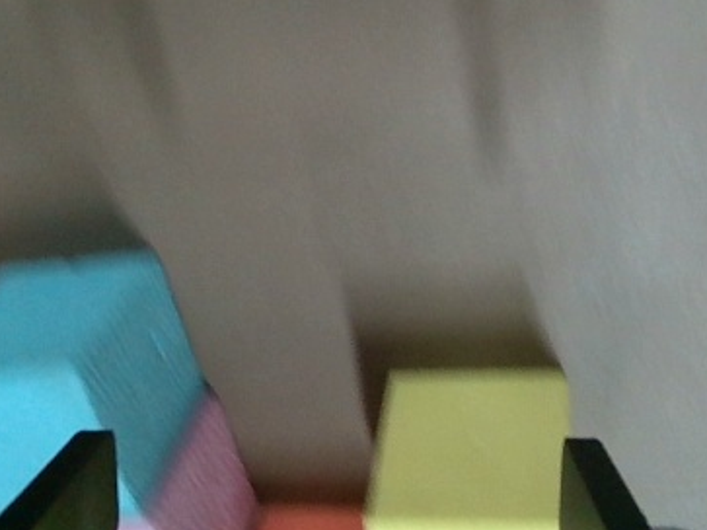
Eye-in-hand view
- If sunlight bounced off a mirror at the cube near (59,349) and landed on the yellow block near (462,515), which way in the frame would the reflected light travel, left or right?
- right
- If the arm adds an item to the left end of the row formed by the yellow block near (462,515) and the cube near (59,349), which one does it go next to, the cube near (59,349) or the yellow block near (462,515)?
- the cube
